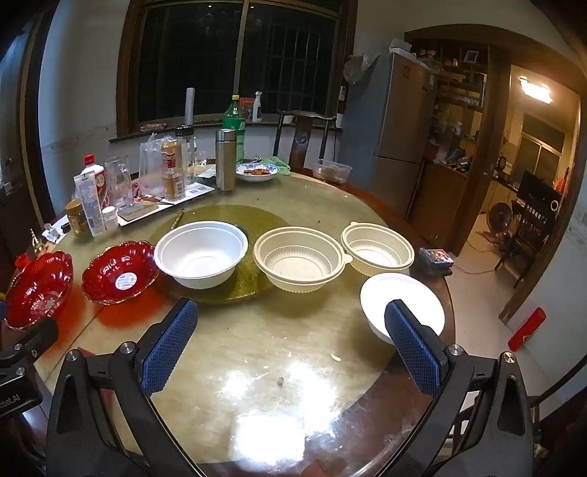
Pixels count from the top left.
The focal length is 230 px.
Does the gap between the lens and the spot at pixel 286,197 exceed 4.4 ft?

nope

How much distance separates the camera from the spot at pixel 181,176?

approximately 1.8 ft

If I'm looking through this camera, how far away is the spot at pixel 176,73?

approximately 3.9 ft

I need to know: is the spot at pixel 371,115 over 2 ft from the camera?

yep

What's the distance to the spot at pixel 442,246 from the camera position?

approximately 5.7 ft

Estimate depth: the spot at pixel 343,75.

approximately 5.0 ft

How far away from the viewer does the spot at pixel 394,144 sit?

approximately 4.6 ft

